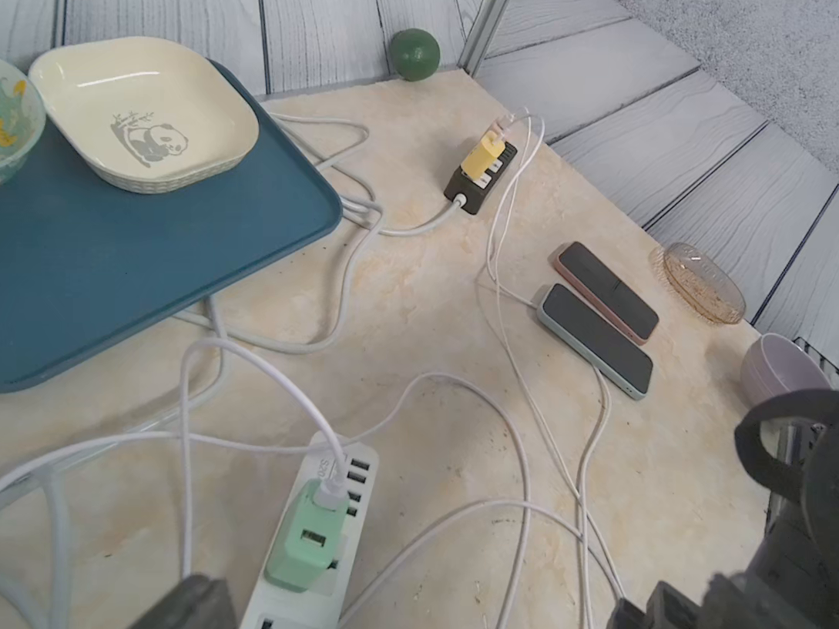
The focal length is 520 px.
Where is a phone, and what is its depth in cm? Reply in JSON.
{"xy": [571, 319], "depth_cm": 56.2}
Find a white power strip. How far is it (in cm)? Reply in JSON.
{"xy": [289, 624], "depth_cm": 27.3}
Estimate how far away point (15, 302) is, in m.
0.33
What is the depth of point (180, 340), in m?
0.37
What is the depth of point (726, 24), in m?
0.81
